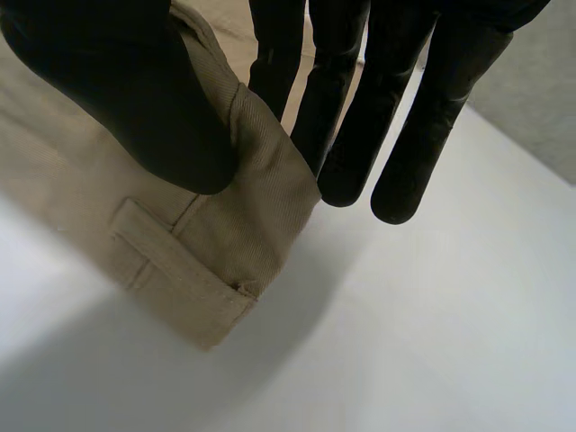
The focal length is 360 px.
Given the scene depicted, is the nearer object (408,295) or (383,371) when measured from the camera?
(383,371)

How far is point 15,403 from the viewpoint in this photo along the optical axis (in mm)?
110

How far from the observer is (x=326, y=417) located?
147 mm

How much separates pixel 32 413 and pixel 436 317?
200mm

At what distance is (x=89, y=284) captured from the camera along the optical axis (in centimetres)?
13.9

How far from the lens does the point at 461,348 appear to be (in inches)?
8.14

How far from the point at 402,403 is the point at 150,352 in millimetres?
118

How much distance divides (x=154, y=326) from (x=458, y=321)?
0.18m

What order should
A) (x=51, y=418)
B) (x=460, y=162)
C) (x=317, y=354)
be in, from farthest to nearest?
(x=460, y=162)
(x=317, y=354)
(x=51, y=418)

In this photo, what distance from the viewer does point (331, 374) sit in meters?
0.16

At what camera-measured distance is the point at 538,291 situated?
29.0 cm

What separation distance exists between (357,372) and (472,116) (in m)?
0.53

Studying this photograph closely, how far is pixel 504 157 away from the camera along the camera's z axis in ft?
1.64

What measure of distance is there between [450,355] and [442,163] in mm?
231

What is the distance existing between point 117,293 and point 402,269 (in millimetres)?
169

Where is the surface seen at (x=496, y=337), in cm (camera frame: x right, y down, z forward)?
(13.7, 8.0, 22.8)

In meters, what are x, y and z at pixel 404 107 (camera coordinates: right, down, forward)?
(0.147, -0.130, 0.434)

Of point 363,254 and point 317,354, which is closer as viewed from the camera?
point 317,354

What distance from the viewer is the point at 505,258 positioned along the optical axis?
30.0 cm

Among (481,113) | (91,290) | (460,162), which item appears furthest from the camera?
(481,113)

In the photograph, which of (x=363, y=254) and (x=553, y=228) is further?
(x=553, y=228)

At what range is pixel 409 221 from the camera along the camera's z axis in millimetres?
269

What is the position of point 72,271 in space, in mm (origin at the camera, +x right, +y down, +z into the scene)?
(-84, 23, 140)
